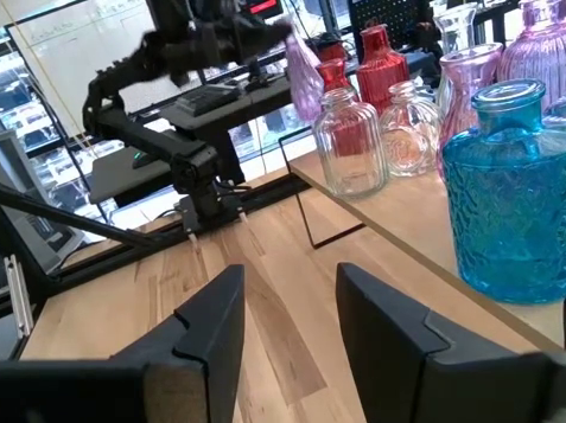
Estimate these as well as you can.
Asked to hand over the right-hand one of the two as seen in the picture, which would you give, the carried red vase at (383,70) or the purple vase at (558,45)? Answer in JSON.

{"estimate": "the purple vase"}

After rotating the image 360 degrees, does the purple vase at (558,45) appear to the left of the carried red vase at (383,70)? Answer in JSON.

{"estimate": "no"}

